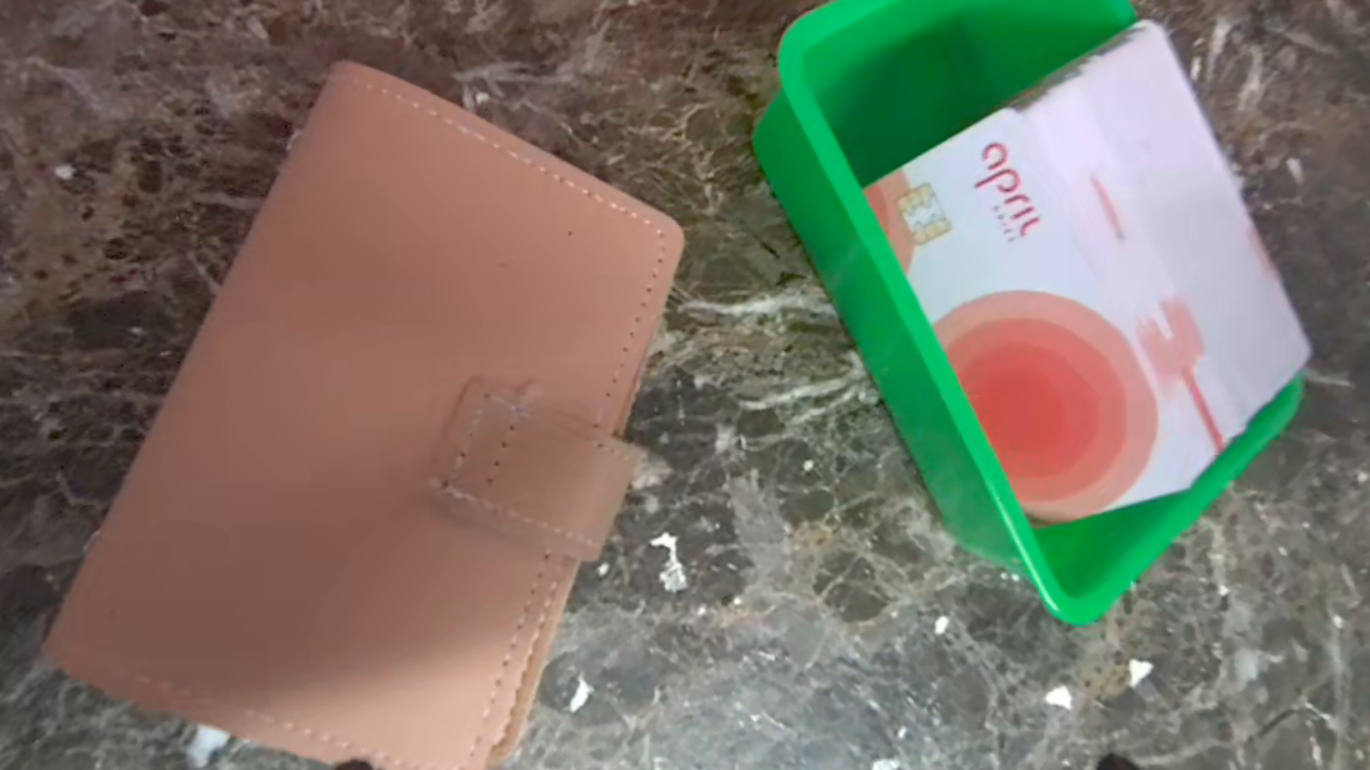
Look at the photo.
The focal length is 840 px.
1. Planning a pinch grasp on the tan card holder at (354, 433): how wide is it (cm)?
7.5
2. What distance separates the tan card holder at (354, 433) from the camera (cm)?
14.2
